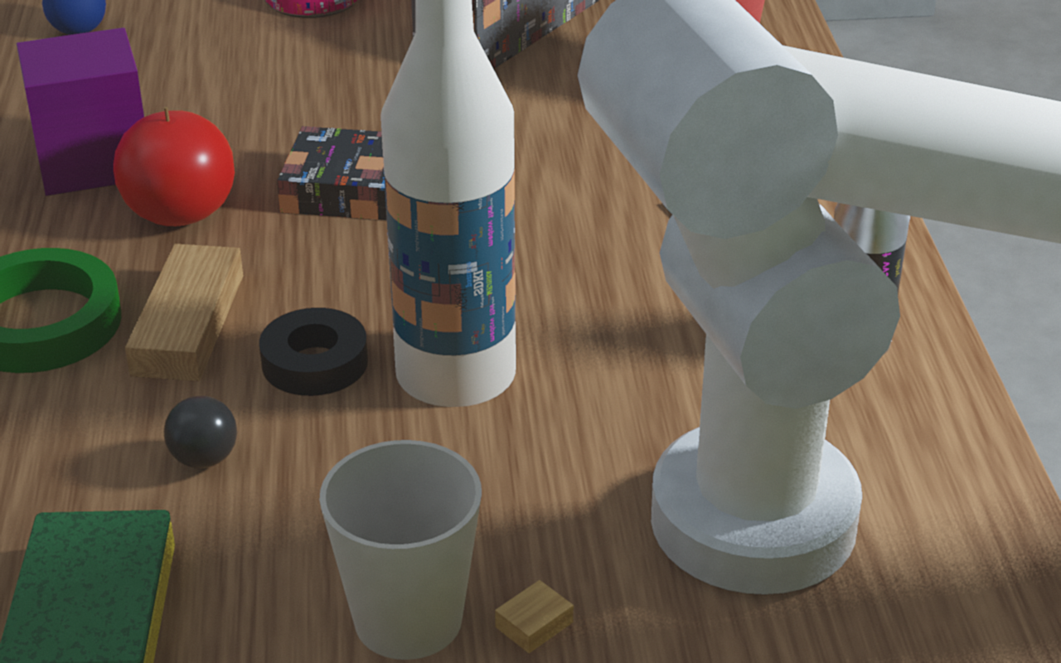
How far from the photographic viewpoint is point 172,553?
1.007m

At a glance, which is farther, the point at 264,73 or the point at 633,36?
the point at 264,73

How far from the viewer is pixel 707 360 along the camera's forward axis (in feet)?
3.126

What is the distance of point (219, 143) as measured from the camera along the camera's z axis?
1.250 m

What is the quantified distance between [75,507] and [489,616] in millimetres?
256

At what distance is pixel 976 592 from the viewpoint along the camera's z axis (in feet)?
3.236

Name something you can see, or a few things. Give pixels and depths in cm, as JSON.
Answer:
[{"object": "box", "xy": [79, 105], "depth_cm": 127.4}]

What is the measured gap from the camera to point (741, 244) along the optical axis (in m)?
0.862

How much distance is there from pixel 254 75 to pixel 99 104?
0.197 meters

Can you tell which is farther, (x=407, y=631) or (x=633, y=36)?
(x=407, y=631)

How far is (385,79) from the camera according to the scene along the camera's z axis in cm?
144.6

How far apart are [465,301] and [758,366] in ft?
0.779

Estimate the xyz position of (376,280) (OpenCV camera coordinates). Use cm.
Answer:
(-10.4, -3.5, 122.3)

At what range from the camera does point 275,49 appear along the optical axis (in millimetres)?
1487

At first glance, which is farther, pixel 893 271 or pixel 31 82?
pixel 31 82

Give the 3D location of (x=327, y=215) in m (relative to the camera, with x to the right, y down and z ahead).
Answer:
(-0.145, -0.083, 1.285)

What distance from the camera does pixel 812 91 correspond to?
2.627ft

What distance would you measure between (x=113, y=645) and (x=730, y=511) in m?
0.334
